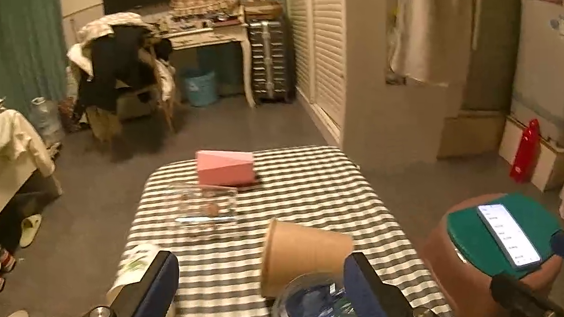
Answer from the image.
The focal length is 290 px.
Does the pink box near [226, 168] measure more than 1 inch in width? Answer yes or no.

yes

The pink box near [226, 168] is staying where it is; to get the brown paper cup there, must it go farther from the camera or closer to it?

farther

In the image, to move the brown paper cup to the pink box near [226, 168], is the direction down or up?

up

